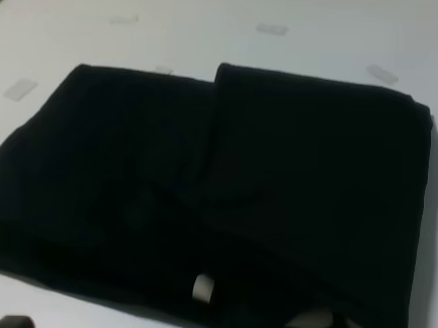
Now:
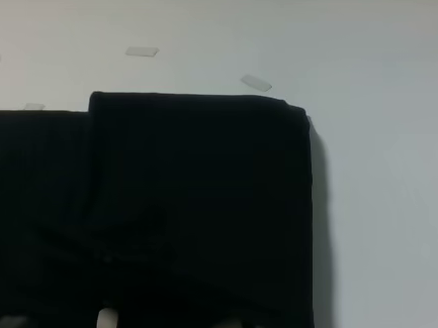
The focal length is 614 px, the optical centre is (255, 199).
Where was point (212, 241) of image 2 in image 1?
[316, 227]
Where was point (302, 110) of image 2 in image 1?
[427, 108]
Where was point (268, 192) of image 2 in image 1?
[380, 187]
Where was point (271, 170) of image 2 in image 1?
[386, 165]
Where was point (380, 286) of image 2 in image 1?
out of view
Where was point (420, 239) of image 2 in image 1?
out of view
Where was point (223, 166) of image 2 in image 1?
[337, 154]
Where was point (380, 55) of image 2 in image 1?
out of view
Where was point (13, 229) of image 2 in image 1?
[129, 184]
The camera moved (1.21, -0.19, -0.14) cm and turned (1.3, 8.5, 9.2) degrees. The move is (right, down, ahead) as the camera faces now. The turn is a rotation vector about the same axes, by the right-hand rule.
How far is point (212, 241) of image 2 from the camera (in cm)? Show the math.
In image 1: (316, 227)
Lens distortion: small
With the camera's turn undone = (316, 227) rotated by (-1.3, -8.5, -9.2) degrees = (230, 238)
Parallax in x = 230 − 212 = 18 px
Pixels from centre = 230 − 255 = -25 px
Depth = (focal length × move right − pixels from centre × move ahead) ÷ parallax = (614 × 1.21 − (-25) × (-0.14)) ÷ 18 = (742.94 − 3.5) ÷ 18 = 739.44 ÷ 18 = 41.1 cm
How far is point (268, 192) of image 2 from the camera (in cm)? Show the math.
In image 1: (380, 187)
Lens distortion: small
With the camera's turn undone = (380, 187) rotated by (-1.3, -8.5, -9.2) degrees = (285, 189)
Parallax in x = 285 − 268 = 17 px
Pixels from centre = 285 − 255 = 30 px
Depth = (focal length × move right − pixels from centre × move ahead) ÷ parallax = (614 × 1.21 − 30 × (-0.14)) ÷ 17 = (742.94 − (-4.2)) ÷ 17 = 747.14 ÷ 17 = 43.9 cm
